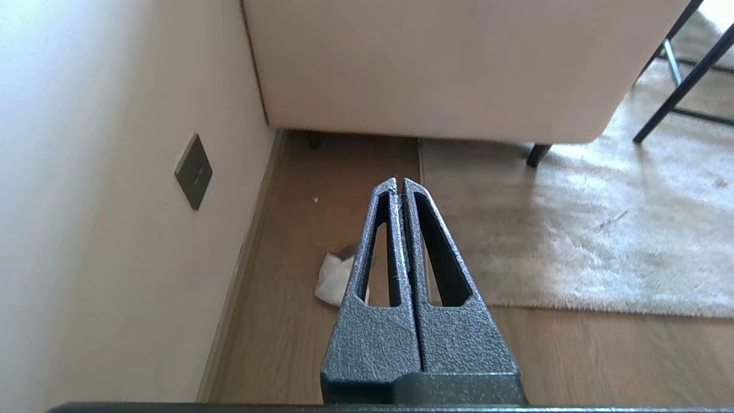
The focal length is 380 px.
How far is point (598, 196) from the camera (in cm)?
103.7
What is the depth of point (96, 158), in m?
0.35
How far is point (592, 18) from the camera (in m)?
0.71
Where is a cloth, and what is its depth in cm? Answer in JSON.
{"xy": [335, 279], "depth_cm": 80.4}
